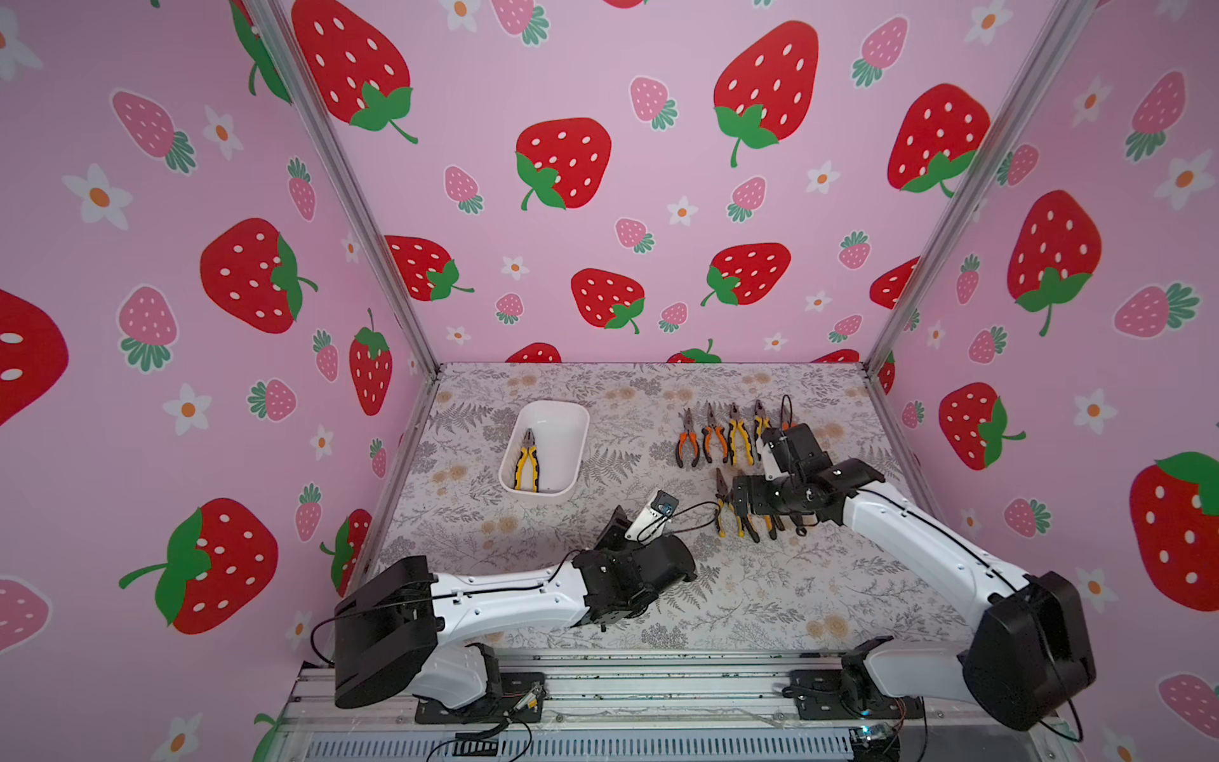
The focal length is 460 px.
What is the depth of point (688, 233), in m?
0.986
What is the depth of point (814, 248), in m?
1.016
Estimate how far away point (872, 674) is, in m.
0.636
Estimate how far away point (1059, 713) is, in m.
0.740
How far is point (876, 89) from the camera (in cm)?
78.8
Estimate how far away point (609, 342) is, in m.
1.210
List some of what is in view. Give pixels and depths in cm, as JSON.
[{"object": "orange black pliers in box", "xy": [706, 432], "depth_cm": 108.8}, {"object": "white plastic storage box", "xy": [560, 428], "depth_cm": 109.1}, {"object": "yellow black combination pliers", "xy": [529, 450], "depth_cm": 104.7}]
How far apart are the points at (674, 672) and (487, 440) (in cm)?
63.2
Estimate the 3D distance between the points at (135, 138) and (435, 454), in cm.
68.5
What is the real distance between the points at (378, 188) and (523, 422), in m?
0.543
